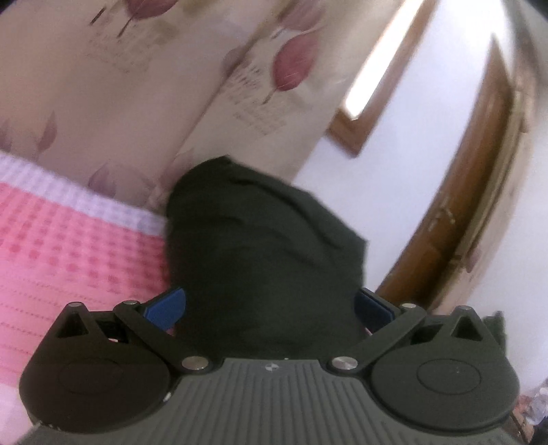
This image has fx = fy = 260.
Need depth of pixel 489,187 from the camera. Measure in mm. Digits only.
1040
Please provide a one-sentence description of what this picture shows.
The picture shows a tilted view of a room in which a large dark object appears near a black gripper, with pink checked fabric, a patterned beige hanging and brown woodwork in view.
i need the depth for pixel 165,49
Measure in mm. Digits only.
326
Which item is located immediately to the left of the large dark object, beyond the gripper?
The pink checked fabric is located to the left of the large dark object.
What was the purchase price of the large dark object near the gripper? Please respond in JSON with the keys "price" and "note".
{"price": null, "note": "The purchase price cannot be determined from the photo."}
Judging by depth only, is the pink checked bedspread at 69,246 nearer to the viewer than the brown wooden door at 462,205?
yes
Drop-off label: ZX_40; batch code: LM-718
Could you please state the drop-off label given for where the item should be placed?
The drop-off label is ZX_40.
